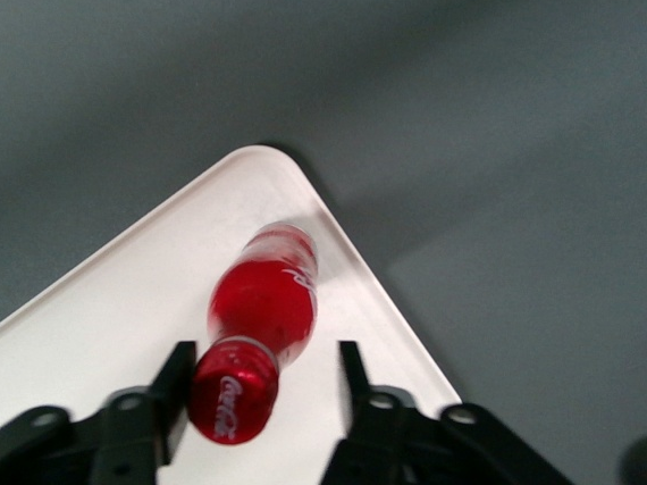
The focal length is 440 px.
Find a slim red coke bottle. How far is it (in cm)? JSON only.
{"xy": [262, 309], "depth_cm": 17.5}
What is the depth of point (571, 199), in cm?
29.6
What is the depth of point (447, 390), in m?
0.31
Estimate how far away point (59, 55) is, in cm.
29.2
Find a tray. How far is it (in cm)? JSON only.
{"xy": [95, 336], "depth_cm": 31.9}
